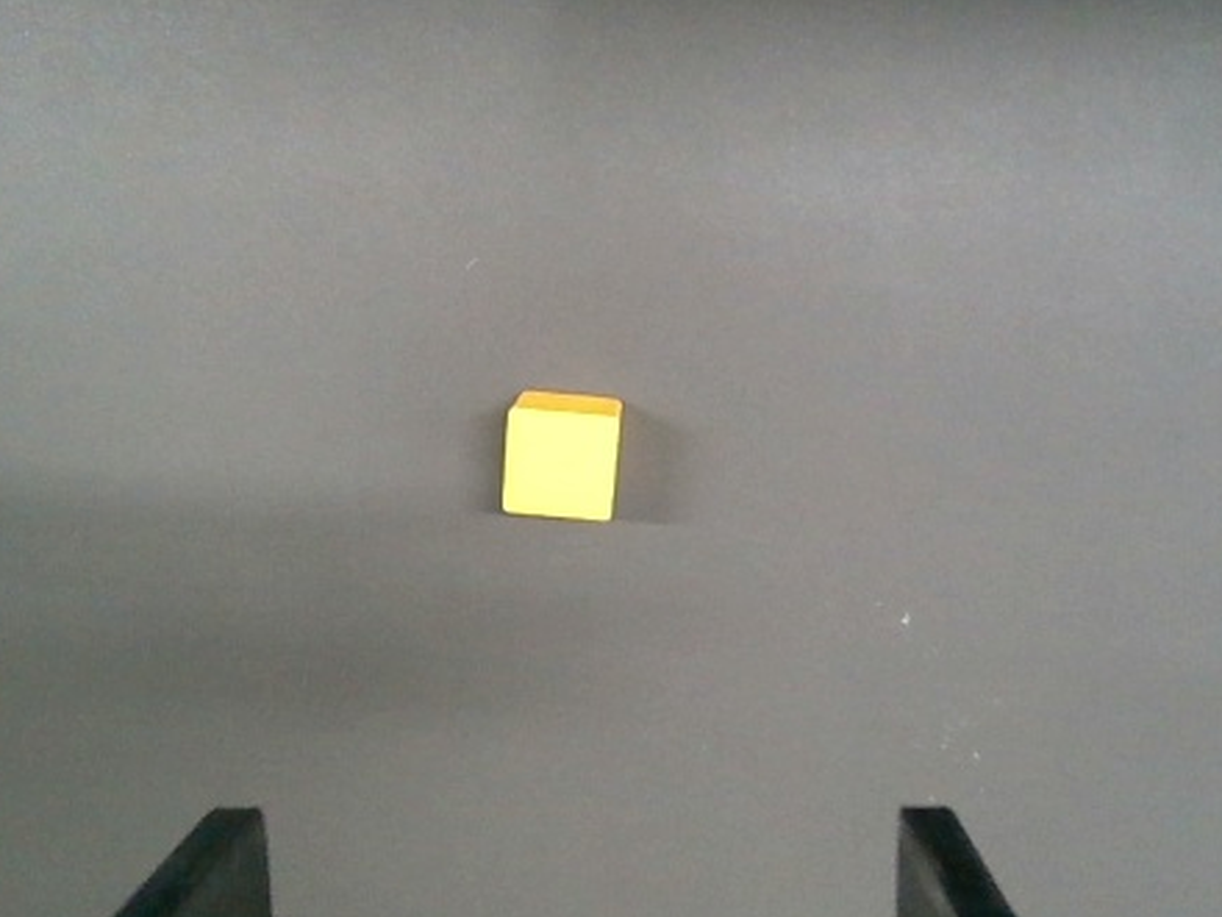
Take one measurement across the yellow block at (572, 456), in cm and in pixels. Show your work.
Actual size ≈ 5.0 cm
Edge pixels: (508, 451), (615, 460)
Size in the image = √((615 − 508)² + (460 − 451)²) = 107 px
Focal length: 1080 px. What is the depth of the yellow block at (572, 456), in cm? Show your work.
Depth = focal length × actual size ÷ size in the image = 1080 × 5.0 ÷ 107 = 50.5 cm
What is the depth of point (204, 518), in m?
0.555
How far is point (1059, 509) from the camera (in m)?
0.552
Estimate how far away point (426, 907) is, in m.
0.602
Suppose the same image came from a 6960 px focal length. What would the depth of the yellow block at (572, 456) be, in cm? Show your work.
Depth = focal length × actual size ÷ size in the image = 6960 × 5.0 ÷ 107 = 325.2 cm
